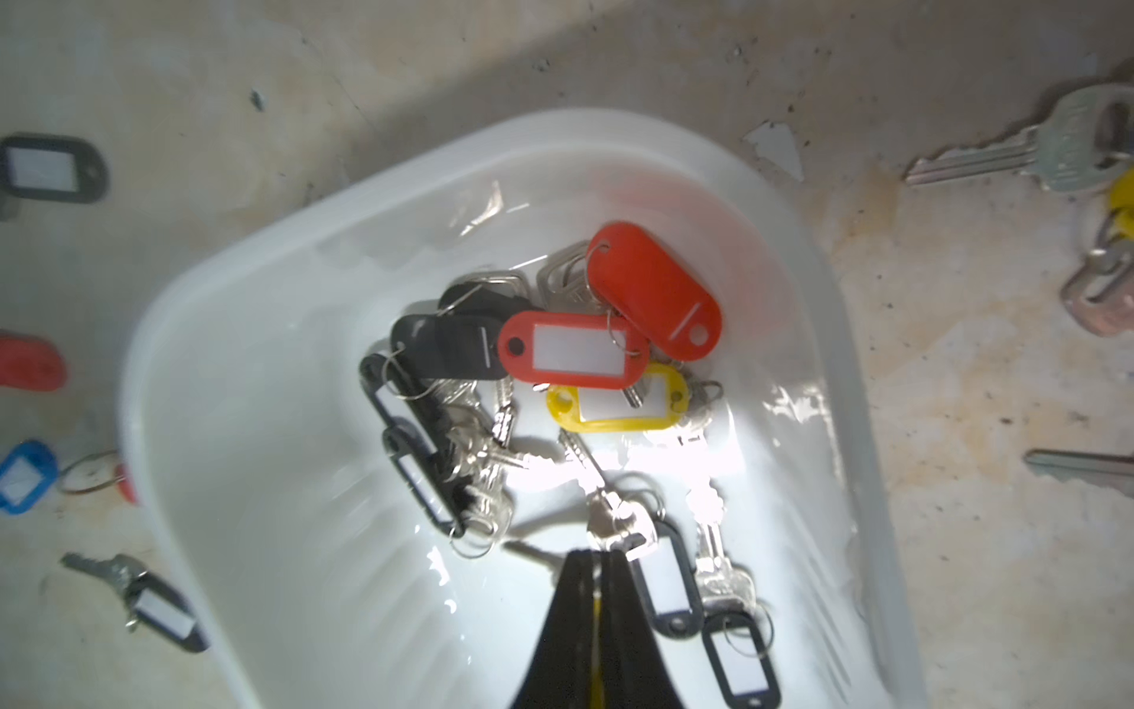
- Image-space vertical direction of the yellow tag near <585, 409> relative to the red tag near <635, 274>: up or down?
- Down
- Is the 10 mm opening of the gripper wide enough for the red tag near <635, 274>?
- No
